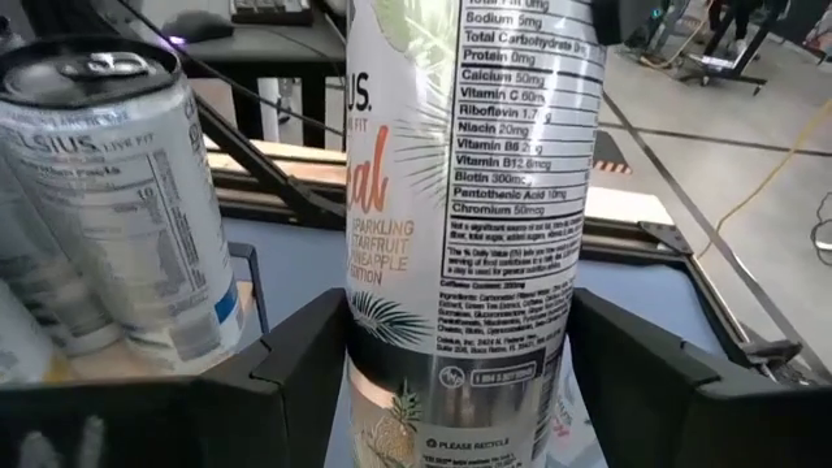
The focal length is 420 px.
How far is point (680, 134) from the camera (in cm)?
302.8
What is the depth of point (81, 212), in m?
0.14
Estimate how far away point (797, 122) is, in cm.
349.0
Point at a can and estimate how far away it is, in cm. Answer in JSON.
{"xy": [102, 131], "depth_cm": 12.8}
